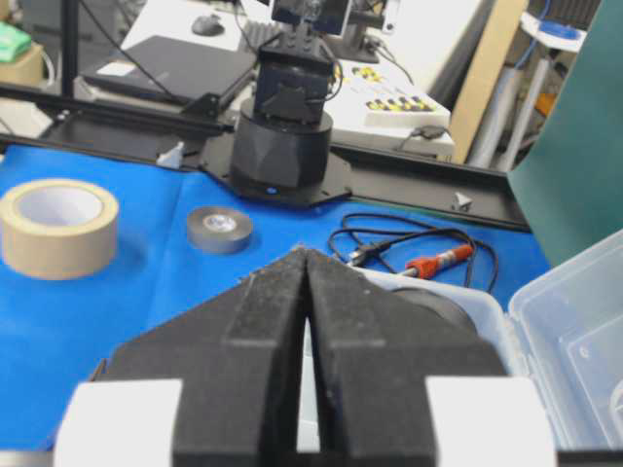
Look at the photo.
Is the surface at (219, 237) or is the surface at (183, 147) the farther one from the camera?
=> The surface at (183, 147).
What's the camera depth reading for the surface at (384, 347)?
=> I'd estimate 0.084 metres.
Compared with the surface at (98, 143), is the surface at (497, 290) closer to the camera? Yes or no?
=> Yes.
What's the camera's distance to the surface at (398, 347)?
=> Somewhere near 0.085 metres.
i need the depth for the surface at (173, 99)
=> Roughly 1.009 metres.
